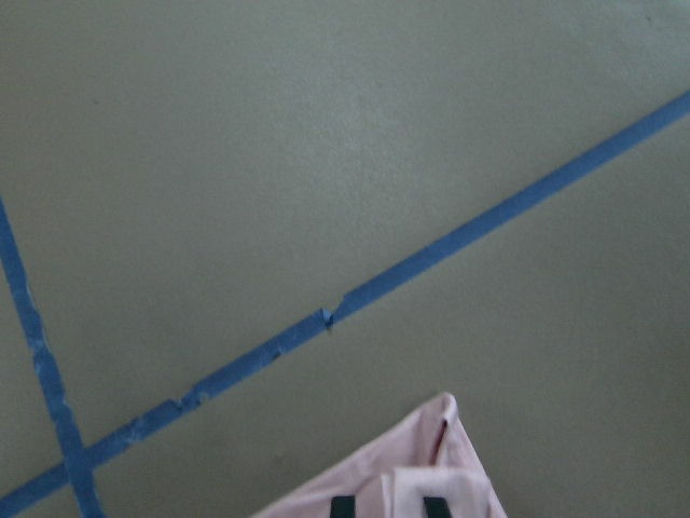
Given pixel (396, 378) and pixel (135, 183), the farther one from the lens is pixel (135, 183).
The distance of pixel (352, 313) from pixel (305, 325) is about 0.9 inches.
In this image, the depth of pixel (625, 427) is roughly 7.9 inches.
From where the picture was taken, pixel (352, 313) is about 9.1 inches away.
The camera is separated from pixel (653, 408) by 7.9 inches.
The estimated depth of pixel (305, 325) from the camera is 9.1 inches.
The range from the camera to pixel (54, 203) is 10.7 inches.
